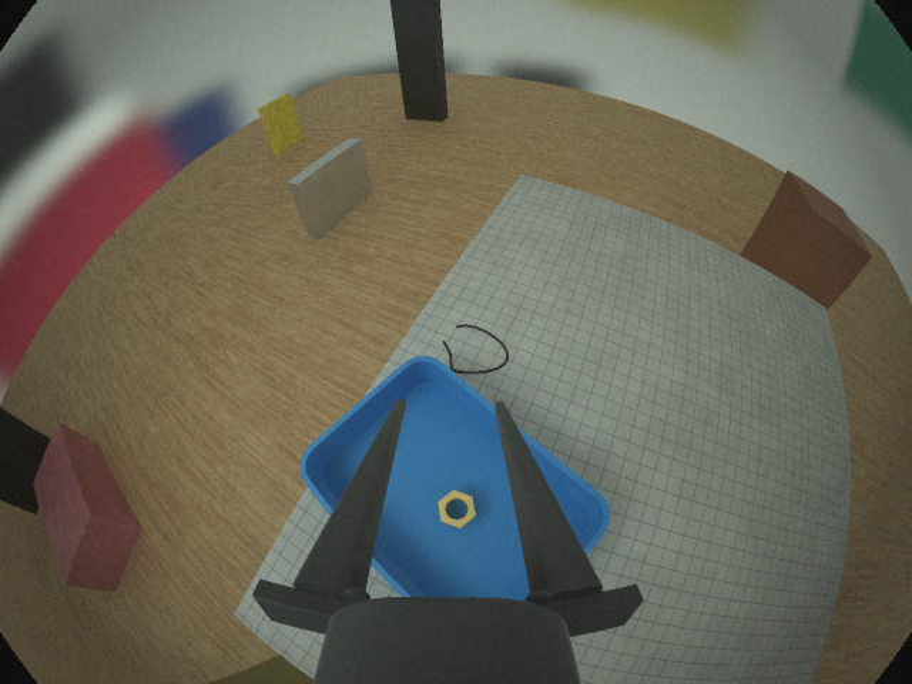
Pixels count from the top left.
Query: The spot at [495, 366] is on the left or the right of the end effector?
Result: right
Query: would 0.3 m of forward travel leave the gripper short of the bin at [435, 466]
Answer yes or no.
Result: no
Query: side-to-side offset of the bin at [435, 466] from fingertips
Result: left by 0.02 m
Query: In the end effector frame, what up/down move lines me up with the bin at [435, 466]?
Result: down by 0.18 m
